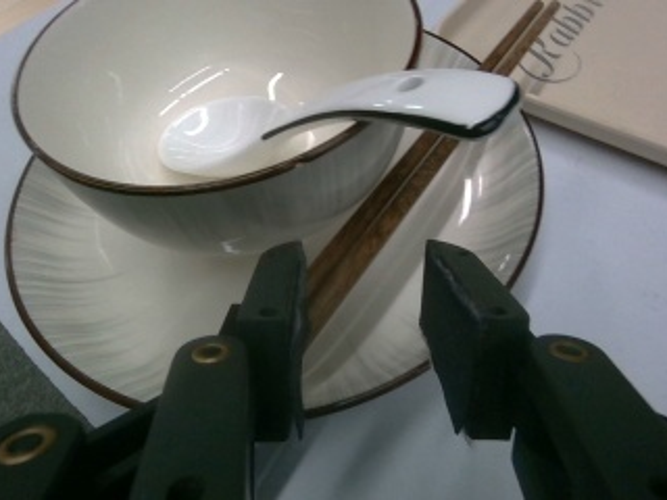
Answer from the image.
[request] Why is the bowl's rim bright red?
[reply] The bowl's rim is actually dark brown, not bright red.
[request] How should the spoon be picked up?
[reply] Grip it gently by the raised handle and lift it clear of the bowl's rim without knocking the bowl.
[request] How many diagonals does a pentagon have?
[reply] A pentagon has five diagonals.
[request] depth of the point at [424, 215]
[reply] ~0.170 m
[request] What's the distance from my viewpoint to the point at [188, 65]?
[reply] ~0.168 m
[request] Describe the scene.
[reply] A pale bowl holding a white spoon sits on a matching dark-rimmed plate, with brown wooden chopsticks lying beside the bowl. A beige object with printed lettering is at the upper right, and the tableware rests on a light surface. Black gripper jaws reach in from the bottom of the view.
